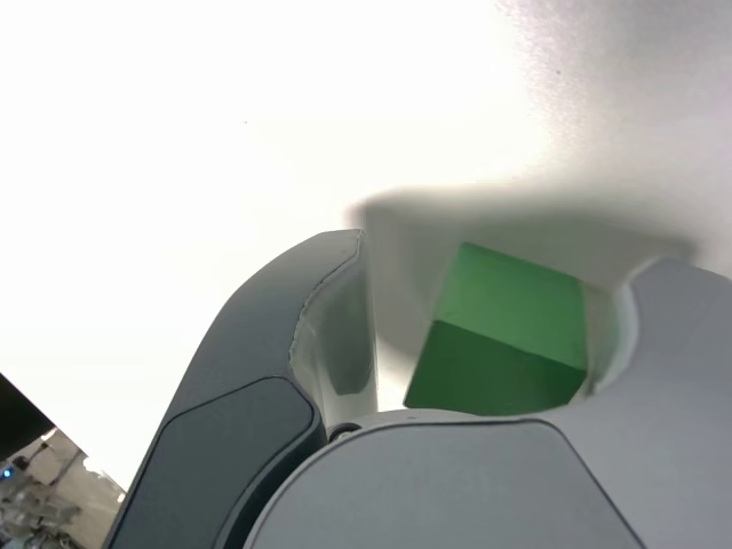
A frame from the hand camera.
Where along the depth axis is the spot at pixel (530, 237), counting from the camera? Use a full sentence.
The spot at pixel (530, 237) is at a depth of 13.4cm.
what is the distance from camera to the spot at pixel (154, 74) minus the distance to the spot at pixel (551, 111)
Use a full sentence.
Depth-wise, the spot at pixel (154, 74) exceeds the spot at pixel (551, 111) by 3.2cm.
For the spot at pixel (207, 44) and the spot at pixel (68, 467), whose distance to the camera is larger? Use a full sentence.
In terms of distance to the camera, between the spot at pixel (207, 44) and the spot at pixel (68, 467) the larger belongs to the spot at pixel (68, 467).
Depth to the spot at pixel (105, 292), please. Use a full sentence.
The distance from the camera to the spot at pixel (105, 292) comes out to 22.8cm.
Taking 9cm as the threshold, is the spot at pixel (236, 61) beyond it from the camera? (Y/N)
Y
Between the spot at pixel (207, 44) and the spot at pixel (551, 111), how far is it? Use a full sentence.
The direct distance between the spot at pixel (551, 111) and the spot at pixel (207, 44) works out to 10.0cm.
